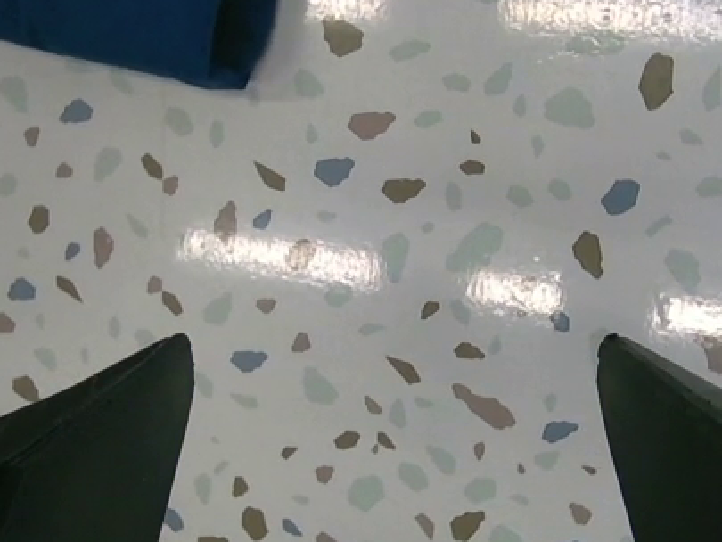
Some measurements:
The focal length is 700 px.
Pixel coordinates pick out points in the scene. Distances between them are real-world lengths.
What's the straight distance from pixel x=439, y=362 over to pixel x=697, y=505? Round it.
The distance is about 22 cm.
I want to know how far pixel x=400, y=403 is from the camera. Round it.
Looks like 32 cm.
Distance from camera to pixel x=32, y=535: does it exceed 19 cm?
nope
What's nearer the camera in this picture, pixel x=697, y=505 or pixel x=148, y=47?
Pixel x=697, y=505 is nearer the lens.
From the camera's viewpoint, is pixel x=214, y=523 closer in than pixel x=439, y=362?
nope
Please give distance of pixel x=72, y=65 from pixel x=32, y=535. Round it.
Close to 30 cm.
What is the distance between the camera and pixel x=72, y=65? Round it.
Estimated at 34 cm.
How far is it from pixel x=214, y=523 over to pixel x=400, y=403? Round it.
They're about 13 cm apart.
